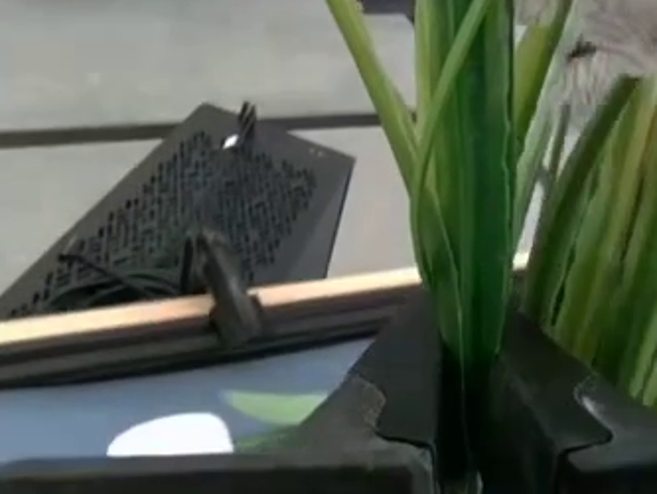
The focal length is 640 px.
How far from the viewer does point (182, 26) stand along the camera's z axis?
2237 mm

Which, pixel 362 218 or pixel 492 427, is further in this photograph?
pixel 362 218

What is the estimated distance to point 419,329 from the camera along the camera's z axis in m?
0.089

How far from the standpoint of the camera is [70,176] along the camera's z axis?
162.4 cm

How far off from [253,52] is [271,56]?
0.061 m

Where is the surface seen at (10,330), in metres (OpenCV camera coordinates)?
(-0.145, 0.038, 0.313)

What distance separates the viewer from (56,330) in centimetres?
31.2

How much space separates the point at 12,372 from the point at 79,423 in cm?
3.5

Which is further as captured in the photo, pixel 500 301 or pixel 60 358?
pixel 60 358

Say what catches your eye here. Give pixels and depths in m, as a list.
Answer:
- green stem (462, 149): 0.082 m

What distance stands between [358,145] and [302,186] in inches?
43.93

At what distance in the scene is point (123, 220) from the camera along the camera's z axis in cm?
75.9

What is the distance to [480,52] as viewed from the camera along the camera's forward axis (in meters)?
0.076

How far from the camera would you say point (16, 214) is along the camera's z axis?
1509 mm

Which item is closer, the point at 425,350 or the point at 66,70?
the point at 425,350

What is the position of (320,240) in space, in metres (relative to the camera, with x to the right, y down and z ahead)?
(-0.008, -0.010, 0.828)

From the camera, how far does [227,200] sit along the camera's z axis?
810mm

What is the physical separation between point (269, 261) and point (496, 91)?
2.235 feet
